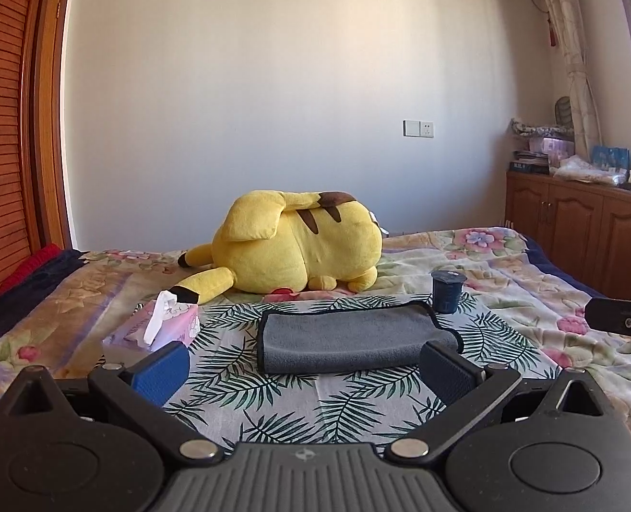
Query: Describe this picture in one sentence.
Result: A robot gripper faces a bed with a flowery cover, on which there are a folded grey towel, a dark cup, a tissue pack and a big yellow plush toy.
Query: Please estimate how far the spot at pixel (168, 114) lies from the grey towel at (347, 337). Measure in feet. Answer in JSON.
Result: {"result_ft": 5.1}
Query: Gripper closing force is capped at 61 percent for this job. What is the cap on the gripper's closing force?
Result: 61 percent
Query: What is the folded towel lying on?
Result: a leaf-print cloth on the bed
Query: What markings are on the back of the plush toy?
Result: It has brown stripes on its back.
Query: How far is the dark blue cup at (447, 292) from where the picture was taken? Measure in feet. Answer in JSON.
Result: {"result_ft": 2.0}
